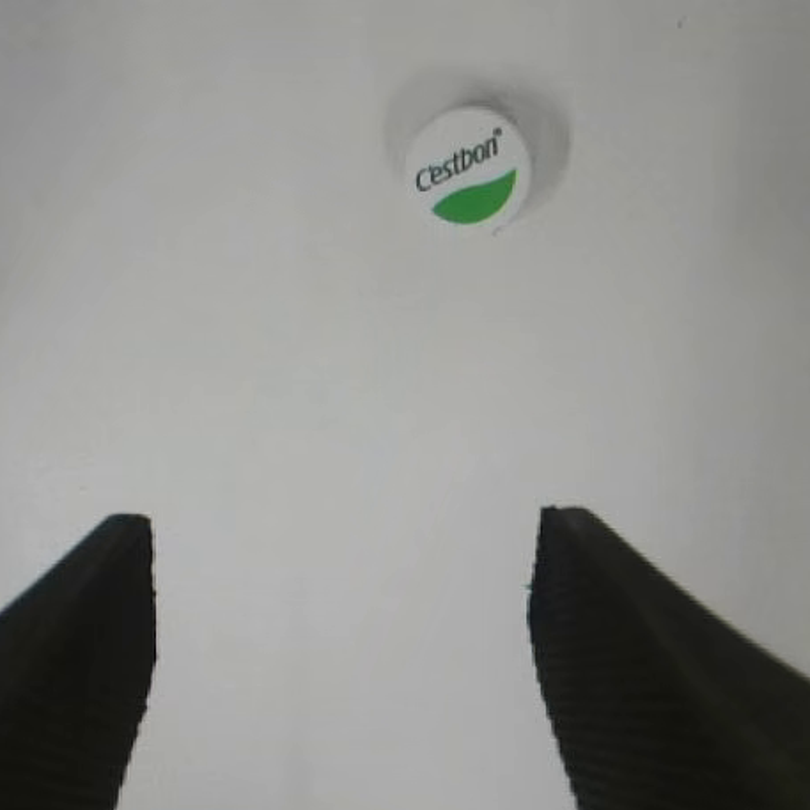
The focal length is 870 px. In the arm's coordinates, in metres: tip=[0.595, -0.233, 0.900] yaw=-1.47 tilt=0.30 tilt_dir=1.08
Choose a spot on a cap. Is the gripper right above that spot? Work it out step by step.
Cap: pixel (470, 167)
Where the gripper would land: (446, 373)
Error right in the picture ≈ 0.006 m
Error up in the picture ≈ 0.054 m
Picture right, in the arm's axes = (cos(yaw), sin(yaw)) = (cos(-1.47), sin(-1.47)) = (0.101, -0.995)
Picture up, in the arm's axes = (-sin(yaw), cos(yaw)) = (0.995, 0.101)
Move = error right × picture right + error up × picture up = 0.006 × (0.101, -0.995) + 0.054 × (0.995, 0.101) = (0.054, -0.001) m
New position = tip + move = (0.595, -0.233) + (0.054, -0.001) = (0.649, -0.234) m
Length of the move = √(0.054² + (-0.001)²) = 0.054 m
Lined up (within 0.02 m)? 0.054 ≥ 0.02, so no
